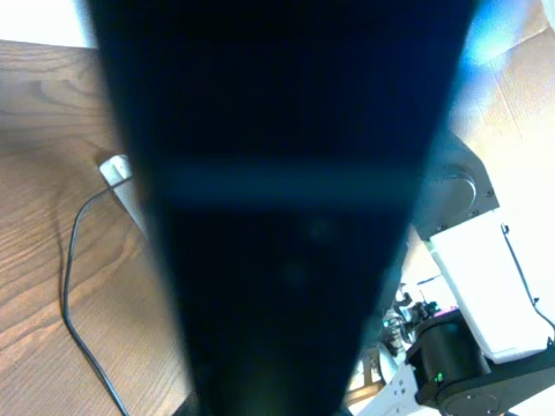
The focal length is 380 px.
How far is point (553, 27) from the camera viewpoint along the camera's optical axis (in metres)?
0.743

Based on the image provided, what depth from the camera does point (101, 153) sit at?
581 mm

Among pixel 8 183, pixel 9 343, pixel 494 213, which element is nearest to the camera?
pixel 494 213

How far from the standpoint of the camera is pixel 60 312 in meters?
0.405

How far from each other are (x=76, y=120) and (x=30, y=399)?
0.393m

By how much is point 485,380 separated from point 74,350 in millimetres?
413

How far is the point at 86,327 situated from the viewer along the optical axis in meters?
0.425

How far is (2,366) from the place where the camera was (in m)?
0.330

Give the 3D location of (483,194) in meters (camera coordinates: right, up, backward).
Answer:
(0.140, 0.009, -0.259)

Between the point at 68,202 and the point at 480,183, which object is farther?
the point at 68,202

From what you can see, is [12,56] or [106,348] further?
[12,56]

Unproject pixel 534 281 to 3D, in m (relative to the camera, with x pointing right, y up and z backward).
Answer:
(0.208, -0.059, -0.307)

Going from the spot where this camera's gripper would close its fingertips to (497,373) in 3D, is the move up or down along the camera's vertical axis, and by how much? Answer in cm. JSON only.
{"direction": "down", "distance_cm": 11.6}

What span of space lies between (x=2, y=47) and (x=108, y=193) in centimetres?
23.6

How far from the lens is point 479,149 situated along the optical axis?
0.851 meters

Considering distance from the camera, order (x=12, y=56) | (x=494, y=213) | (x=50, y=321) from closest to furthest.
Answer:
1. (x=494, y=213)
2. (x=50, y=321)
3. (x=12, y=56)

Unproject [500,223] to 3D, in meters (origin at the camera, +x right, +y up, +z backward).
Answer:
(0.161, -0.011, -0.275)

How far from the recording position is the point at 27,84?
504 mm

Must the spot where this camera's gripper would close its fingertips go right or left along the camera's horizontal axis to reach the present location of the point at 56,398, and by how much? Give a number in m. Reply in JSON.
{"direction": "left", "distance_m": 0.216}

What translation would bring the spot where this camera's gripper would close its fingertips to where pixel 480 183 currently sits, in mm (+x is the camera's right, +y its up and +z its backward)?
(139, 51, -158)

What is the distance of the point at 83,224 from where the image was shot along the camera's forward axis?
0.488 m

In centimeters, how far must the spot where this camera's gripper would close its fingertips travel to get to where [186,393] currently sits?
50.0

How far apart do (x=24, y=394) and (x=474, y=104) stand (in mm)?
909

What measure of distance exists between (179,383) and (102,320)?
150 mm

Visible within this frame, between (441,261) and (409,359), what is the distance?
0.575 ft

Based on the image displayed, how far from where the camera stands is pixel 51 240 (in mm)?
433

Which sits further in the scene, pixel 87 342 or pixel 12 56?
pixel 12 56
